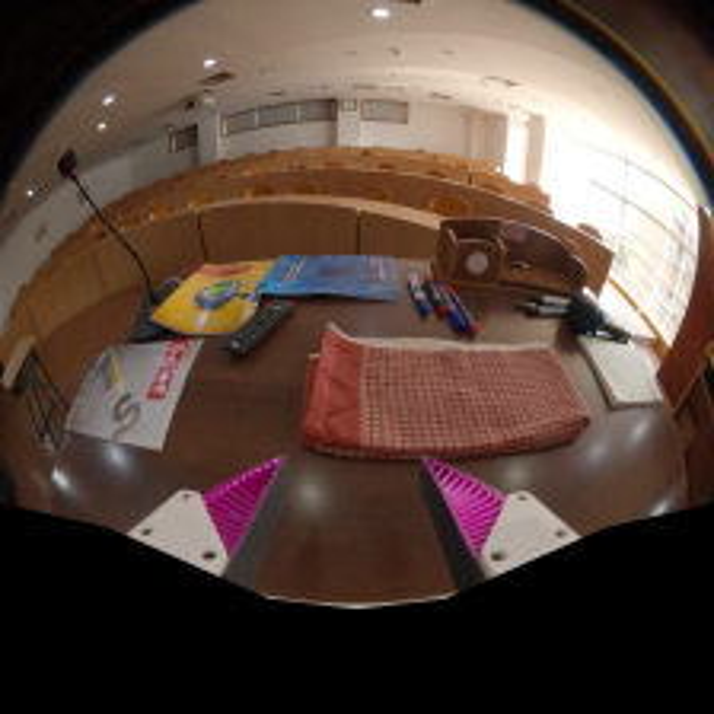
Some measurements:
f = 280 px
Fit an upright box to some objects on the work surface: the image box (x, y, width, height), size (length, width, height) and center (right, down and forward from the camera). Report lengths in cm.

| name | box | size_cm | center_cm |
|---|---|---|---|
| red checkered cloth | [300, 325, 290, 134] | [37.1, 17.7, 3.8] | [12.9, 3.9, 33.0] |

